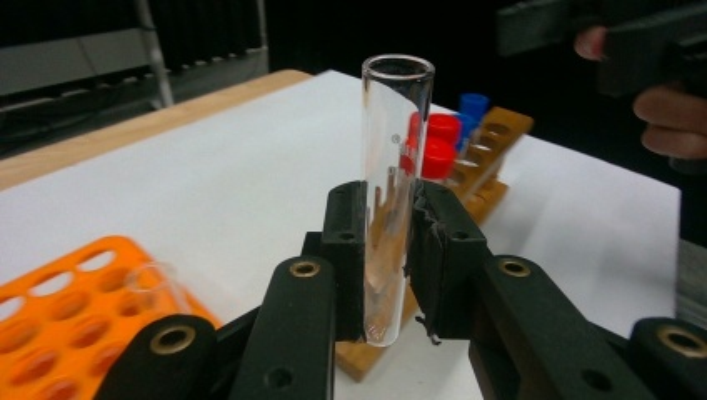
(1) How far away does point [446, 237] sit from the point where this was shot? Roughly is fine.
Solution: About 0.07m from the camera.
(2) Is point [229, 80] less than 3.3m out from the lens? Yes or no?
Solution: Yes.
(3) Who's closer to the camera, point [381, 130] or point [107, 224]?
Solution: Point [381, 130] is nearer the lens.
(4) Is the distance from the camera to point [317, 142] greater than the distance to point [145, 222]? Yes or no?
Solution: Yes.
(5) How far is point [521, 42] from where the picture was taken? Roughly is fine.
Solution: Its depth is about 0.21m.
